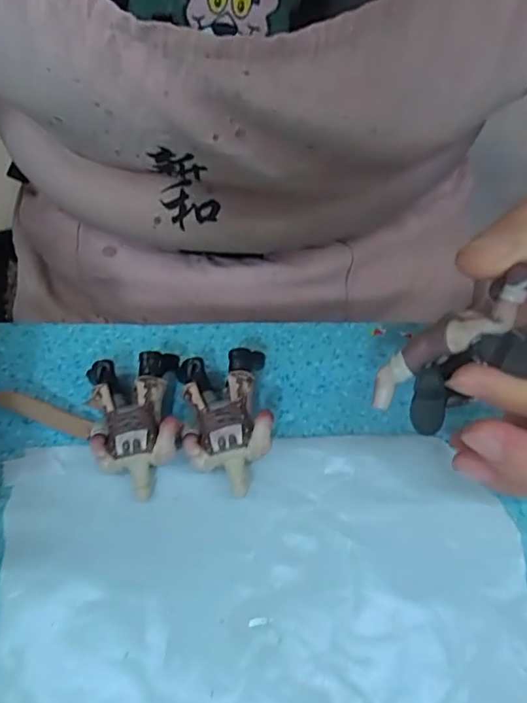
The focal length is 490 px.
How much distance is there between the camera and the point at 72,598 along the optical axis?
6.67 inches

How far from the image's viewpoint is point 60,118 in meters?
0.226

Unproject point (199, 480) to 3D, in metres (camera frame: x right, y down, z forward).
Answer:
(-0.027, 0.055, 0.197)

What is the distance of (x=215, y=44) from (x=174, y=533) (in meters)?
0.183

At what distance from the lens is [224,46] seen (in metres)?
0.194

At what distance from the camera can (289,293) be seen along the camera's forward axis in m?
0.341

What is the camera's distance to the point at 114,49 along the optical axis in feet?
0.632

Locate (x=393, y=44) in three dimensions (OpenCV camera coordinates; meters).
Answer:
(0.045, -0.108, 0.197)

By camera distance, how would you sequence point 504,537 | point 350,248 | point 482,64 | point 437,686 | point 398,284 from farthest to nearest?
point 398,284 > point 350,248 > point 482,64 > point 504,537 > point 437,686

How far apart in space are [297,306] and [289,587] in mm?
207

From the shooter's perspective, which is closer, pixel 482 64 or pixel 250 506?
pixel 250 506

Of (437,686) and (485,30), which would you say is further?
(485,30)

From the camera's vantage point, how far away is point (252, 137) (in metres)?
0.221

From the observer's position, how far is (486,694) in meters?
0.162

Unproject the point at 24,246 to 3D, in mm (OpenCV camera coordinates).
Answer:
(-201, -84, 412)

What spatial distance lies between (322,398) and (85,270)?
8.80 inches

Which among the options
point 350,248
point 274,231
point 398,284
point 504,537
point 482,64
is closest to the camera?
point 504,537

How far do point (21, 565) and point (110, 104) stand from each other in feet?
0.617

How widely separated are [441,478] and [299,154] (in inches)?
6.02

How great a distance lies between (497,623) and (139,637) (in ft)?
0.429

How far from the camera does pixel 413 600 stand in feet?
0.582

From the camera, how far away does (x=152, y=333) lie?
0.773 ft

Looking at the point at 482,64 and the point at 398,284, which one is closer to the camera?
the point at 482,64
